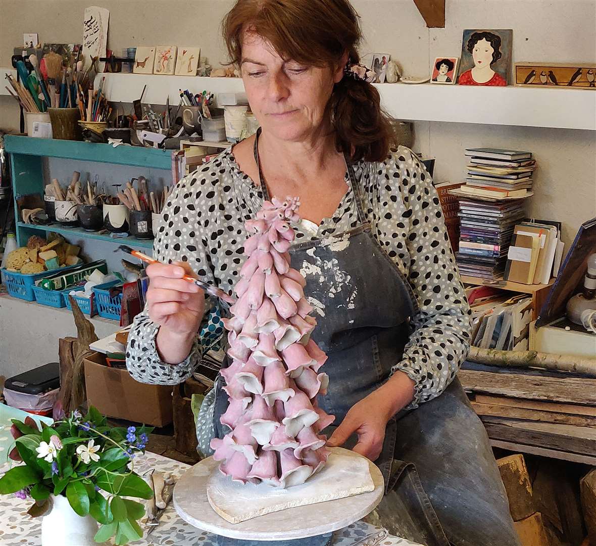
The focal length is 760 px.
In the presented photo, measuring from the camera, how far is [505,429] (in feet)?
7.68

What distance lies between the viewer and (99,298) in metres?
3.56

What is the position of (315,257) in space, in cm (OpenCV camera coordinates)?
(3, -3, 152)

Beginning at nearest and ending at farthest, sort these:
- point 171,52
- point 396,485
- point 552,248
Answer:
1. point 396,485
2. point 552,248
3. point 171,52

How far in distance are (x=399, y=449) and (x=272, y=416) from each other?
59cm

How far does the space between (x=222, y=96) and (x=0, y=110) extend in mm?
1895

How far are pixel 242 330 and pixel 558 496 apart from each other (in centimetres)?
190

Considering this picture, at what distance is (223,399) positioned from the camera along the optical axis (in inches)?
60.8

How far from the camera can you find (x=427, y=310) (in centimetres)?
164

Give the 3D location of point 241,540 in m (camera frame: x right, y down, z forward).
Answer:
(-0.08, 0.39, 1.12)

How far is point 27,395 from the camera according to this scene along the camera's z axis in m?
3.10

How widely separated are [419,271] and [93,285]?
2314 mm

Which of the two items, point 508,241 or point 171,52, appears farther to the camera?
point 171,52

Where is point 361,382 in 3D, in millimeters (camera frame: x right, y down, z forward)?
(129, 222, 1553)

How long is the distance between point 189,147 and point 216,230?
1588 mm

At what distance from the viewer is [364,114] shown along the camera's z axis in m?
1.64

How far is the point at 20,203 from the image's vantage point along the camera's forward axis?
393cm

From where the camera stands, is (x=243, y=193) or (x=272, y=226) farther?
(x=243, y=193)

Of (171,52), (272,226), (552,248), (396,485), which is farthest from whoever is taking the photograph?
(171,52)

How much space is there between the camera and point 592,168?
254cm

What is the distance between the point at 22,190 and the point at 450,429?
3033 mm

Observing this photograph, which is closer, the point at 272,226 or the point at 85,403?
the point at 272,226

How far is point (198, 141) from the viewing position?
10.2ft
